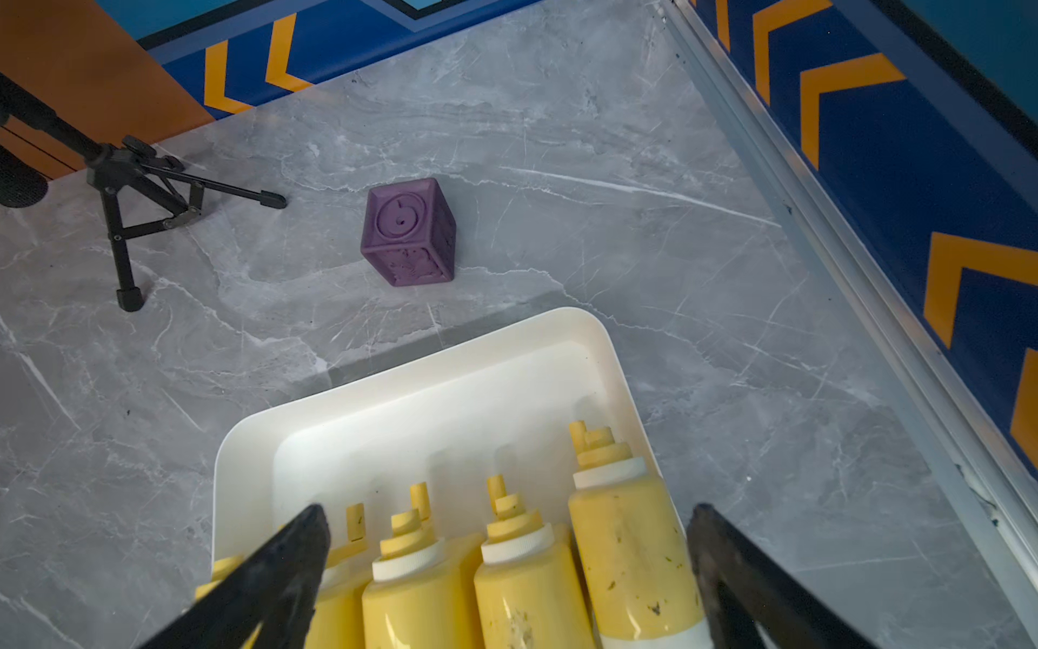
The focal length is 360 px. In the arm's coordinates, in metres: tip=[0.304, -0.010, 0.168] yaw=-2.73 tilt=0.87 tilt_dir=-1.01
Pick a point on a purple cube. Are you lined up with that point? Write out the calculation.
Purple cube: pixel (410, 232)
Where the gripper would land if lowered vertically: (541, 505)
Gap right in the image ≈ -0.092 m
Gap up in the image ≈ 0.164 m
Image right, in the arm's axes = (cos(yaw), sin(yaw)) = (cos(-2.73), sin(-2.73)) = (-0.916, -0.400)
Image up, in the arm's axes = (-sin(yaw), cos(yaw)) = (0.400, -0.916)
Move = gap right * image right + gap up * image up = -0.092 * (-0.916, -0.400) + 0.164 * (0.400, -0.916) = (0.150, -0.113) m
Target = tip + move = (0.304, -0.010) + (0.150, -0.113) = (0.454, -0.123) m
Distance to move = sqrt(0.150^2 + (-0.113)^2) = 0.188 m
Lined up (within 0.02 m)? 0.188 >= 0.02, so no
